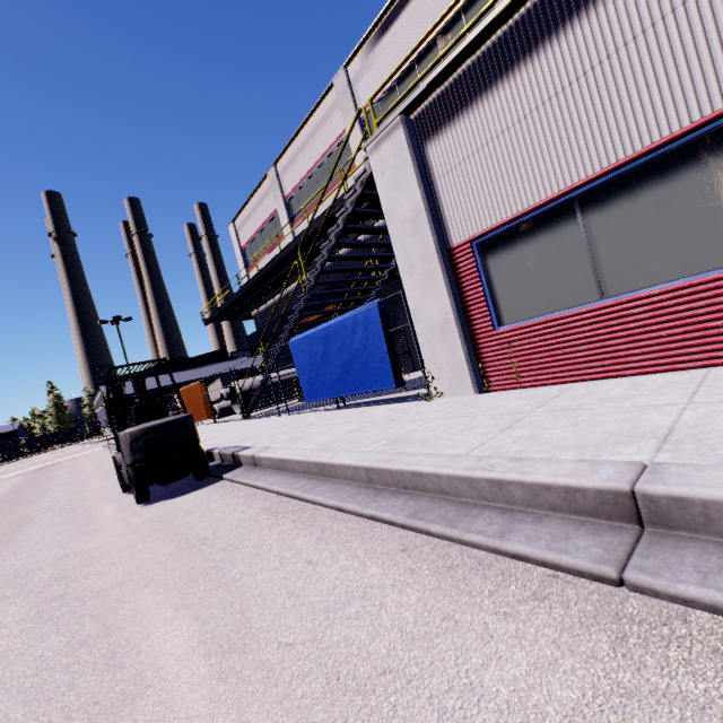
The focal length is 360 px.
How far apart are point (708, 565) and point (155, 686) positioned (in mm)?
2525

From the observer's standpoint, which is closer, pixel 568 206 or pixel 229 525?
pixel 229 525

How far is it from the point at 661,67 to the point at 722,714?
5.47 metres

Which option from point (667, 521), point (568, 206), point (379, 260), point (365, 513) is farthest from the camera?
point (379, 260)

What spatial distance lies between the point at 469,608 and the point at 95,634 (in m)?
2.38

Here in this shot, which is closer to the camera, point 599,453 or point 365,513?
point 599,453

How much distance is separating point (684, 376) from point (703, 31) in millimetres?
3436

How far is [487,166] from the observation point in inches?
215

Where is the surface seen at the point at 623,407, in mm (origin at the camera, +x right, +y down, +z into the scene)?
(2276, 398, 3146)

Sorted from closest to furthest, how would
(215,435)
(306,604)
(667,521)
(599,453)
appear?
(667,521) → (306,604) → (599,453) → (215,435)

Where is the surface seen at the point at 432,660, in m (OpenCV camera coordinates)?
(0.29, 1.21, 1.46)

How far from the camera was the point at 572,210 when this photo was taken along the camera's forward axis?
4.85 metres

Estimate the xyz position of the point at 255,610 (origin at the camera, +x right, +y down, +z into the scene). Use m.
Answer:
(-0.62, 1.46, 2.11)

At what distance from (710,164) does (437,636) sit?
520 centimetres

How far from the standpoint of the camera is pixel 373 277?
11195 mm

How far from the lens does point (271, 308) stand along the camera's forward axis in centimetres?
2817

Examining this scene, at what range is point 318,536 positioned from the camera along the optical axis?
2863 mm

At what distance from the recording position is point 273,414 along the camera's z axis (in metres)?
14.7

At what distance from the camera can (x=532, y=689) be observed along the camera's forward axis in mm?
1244

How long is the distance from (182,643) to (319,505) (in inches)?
63.9

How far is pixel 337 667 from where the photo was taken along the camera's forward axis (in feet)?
5.11

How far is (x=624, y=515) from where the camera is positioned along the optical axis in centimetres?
187
